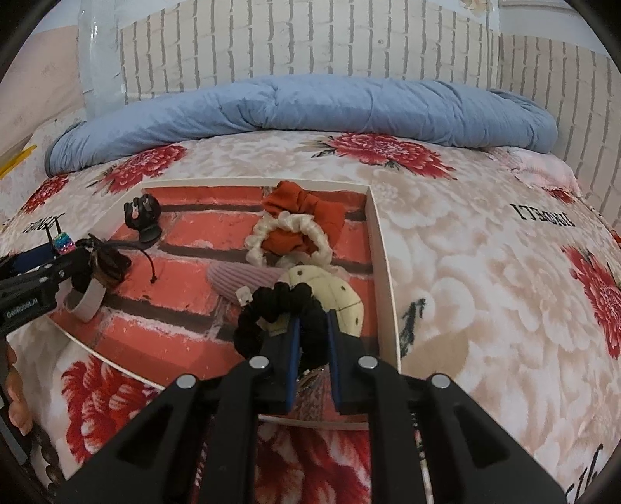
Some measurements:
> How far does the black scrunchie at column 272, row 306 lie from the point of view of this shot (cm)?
11.7 cm
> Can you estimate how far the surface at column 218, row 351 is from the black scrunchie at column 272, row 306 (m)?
0.068 m
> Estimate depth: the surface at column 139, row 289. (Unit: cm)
18.0 cm
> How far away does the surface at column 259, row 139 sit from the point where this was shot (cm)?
49.5 cm
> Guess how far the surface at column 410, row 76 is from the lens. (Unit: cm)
76.1 cm
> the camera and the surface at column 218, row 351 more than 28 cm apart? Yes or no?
no
